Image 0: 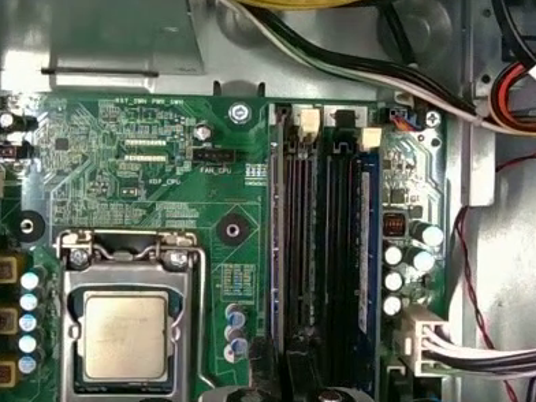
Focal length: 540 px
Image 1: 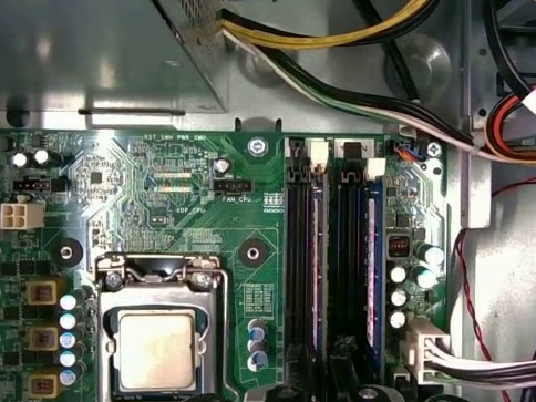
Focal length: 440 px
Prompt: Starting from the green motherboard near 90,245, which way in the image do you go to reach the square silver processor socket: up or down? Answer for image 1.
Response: down

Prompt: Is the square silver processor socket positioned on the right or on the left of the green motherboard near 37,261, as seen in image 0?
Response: right

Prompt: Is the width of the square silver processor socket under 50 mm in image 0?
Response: yes

